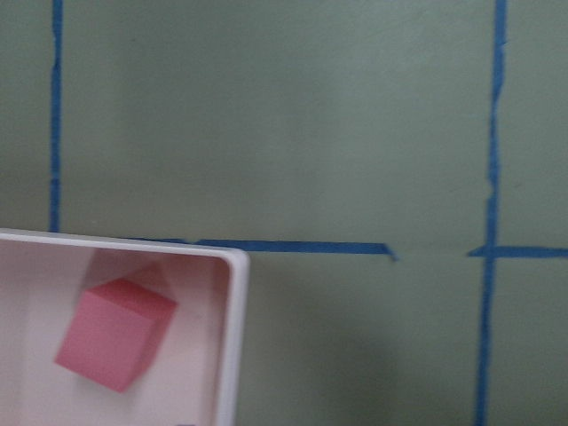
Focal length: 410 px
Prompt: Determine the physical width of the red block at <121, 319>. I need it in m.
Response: 0.073 m

